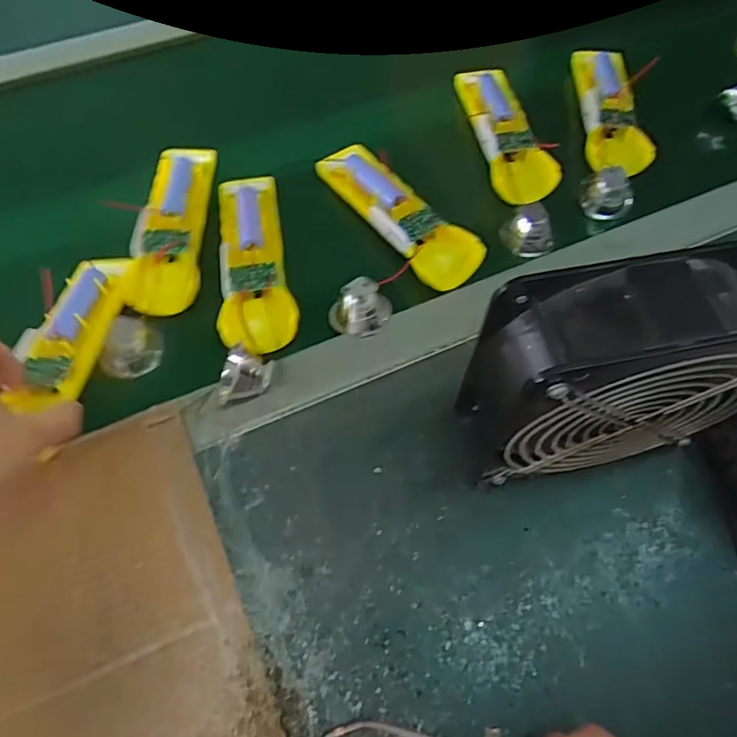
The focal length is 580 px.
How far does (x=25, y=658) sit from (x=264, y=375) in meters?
0.198

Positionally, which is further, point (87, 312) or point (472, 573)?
point (87, 312)

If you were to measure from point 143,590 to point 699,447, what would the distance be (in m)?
0.340

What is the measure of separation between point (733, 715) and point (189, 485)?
12.64 inches

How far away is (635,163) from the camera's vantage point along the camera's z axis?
0.434 metres

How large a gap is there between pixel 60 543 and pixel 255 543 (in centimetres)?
11.2

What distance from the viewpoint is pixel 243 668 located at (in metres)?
0.307

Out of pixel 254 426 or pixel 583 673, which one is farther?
pixel 254 426

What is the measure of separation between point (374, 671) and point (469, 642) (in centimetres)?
5.4

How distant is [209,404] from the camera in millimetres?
379

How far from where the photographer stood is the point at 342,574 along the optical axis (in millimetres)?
336

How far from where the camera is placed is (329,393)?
39.0 centimetres

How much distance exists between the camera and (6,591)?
0.321 meters

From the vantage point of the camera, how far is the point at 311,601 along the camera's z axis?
32.9 cm

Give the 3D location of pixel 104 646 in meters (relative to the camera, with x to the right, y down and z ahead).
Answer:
(-0.141, 0.149, 0.311)

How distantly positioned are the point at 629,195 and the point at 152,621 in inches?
16.87

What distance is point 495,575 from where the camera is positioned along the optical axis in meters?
0.336

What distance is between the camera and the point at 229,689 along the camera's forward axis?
0.301m

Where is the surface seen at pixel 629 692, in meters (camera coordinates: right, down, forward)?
(0.138, 0.171, 0.307)

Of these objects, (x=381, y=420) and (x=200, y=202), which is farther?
(x=200, y=202)

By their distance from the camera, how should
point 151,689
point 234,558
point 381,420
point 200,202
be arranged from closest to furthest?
point 151,689 → point 234,558 → point 381,420 → point 200,202

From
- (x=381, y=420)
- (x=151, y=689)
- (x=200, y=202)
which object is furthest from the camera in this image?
(x=200, y=202)

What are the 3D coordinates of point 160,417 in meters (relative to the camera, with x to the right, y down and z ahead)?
(-0.134, 0.031, 0.373)
